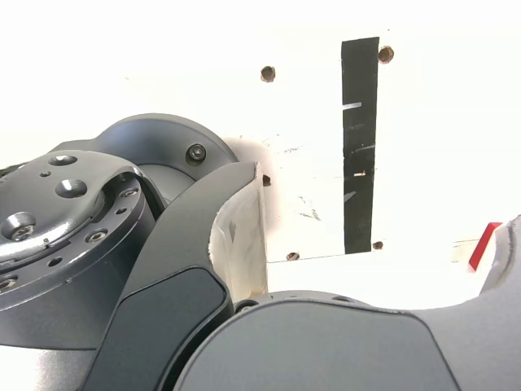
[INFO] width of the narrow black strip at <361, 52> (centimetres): 2.0
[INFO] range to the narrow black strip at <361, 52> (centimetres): 17.1
